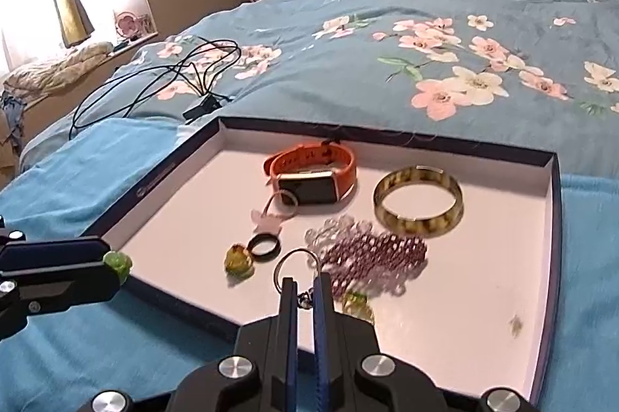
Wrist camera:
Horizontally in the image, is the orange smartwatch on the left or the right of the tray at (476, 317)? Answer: Left.
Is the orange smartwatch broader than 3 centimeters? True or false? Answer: True.
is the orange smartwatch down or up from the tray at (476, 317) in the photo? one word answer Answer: Up.
